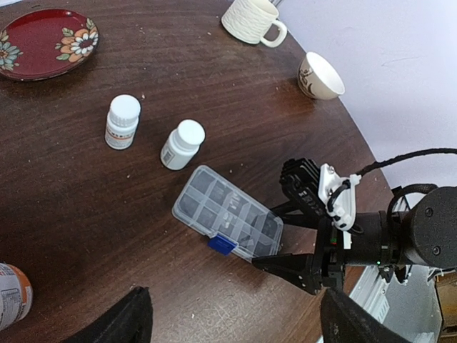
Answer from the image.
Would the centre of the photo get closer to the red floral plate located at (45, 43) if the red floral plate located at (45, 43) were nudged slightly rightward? Yes
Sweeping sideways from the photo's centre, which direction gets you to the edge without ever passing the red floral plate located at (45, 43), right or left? Right
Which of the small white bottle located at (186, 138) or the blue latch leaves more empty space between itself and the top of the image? The blue latch
